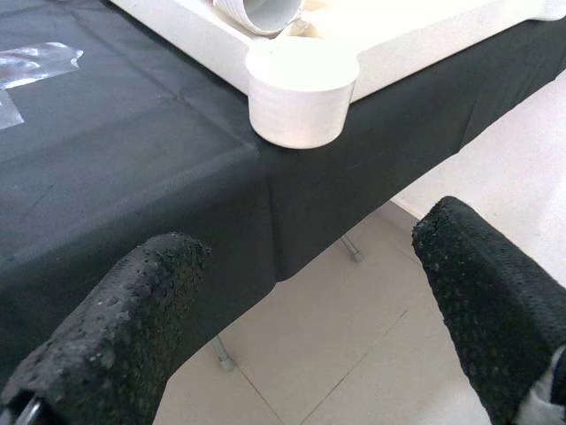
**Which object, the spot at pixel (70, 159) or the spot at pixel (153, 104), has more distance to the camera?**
The spot at pixel (153, 104).

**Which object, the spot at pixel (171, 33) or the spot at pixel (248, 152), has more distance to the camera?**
The spot at pixel (171, 33).

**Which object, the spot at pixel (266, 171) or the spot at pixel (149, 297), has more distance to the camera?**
The spot at pixel (266, 171).

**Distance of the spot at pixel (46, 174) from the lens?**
~171 mm.

